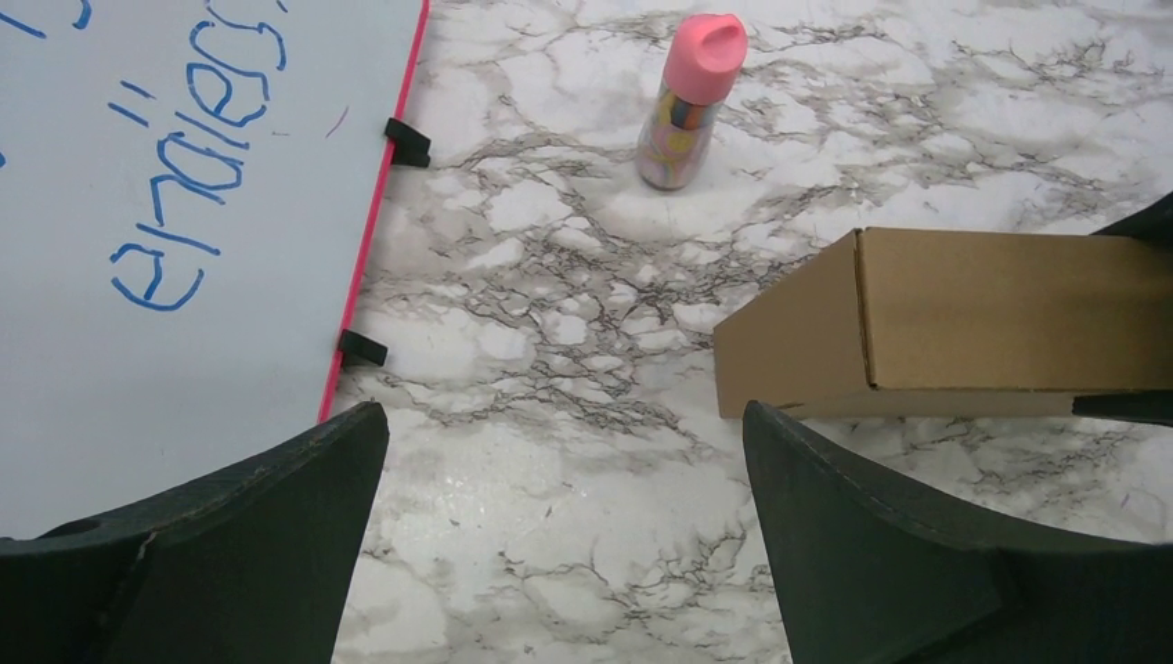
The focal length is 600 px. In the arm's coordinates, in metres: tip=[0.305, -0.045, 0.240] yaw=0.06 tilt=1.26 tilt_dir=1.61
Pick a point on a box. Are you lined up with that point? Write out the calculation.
Box: pixel (934, 324)
Spot straight below the gripper: (546, 513)
Error right in the image ≈ 0.136 m
Error up in the image ≈ 0.047 m
Image right, in the arm's axes = (cos(yaw), sin(yaw)) = (cos(0.06), sin(0.06)) = (0.998, 0.060)
Image up, in the arm's axes = (-sin(yaw), cos(yaw)) = (-0.060, 0.998)
Move = error right * image right + error up * image up = 0.136 * (0.998, 0.060) + 0.047 * (-0.060, 0.998) = (0.133, 0.055) m
Goal = tip + move = (0.305, -0.045) + (0.133, 0.055) = (0.438, 0.010) m
Distance to move = sqrt(0.133^2 + 0.055^2) = 0.144 m
Lined up (within 0.02 m)? 0.144 >= 0.02, so no
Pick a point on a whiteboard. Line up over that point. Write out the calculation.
Whiteboard: pixel (192, 111)
Spot straight below the gripper: (546, 513)
Error right in the image ≈ -0.187 m
Error up in the image ≈ 0.184 m
Image right, in the arm's axes = (cos(yaw), sin(yaw)) = (cos(0.06), sin(0.06)) = (0.998, 0.060)
Image up, in the arm's axes = (-sin(yaw), cos(yaw)) = (-0.060, 0.998)
Move = error right * image right + error up * image up = -0.187 * (0.998, 0.060) + 0.184 * (-0.060, 0.998) = (-0.198, 0.172) m
Goal = tip + move = (0.305, -0.045) + (-0.198, 0.172) = (0.107, 0.127) m
Distance to move = sqrt((-0.198)^2 + 0.172^2) = 0.262 m
Lined up before the move (within 0.02 m)? 0.262 >= 0.02, so no
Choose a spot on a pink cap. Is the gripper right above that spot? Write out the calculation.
Pink cap: pixel (710, 44)
Spot straight below the gripper: (546, 513)
Error right in the image ≈ 0.081 m
Error up in the image ≈ 0.232 m
Image right, in the arm's axes = (cos(yaw), sin(yaw)) = (cos(0.06), sin(0.06)) = (0.998, 0.060)
Image up, in the arm's axes = (-sin(yaw), cos(yaw)) = (-0.060, 0.998)
Move = error right * image right + error up * image up = 0.081 * (0.998, 0.060) + 0.232 * (-0.060, 0.998) = (0.067, 0.236) m
Goal = tip + move = (0.305, -0.045) + (0.067, 0.236) = (0.372, 0.191) m
Distance to move = sqrt(0.067^2 + 0.236^2) = 0.245 m
Lined up (within 0.02 m)? 0.245 >= 0.02, so no
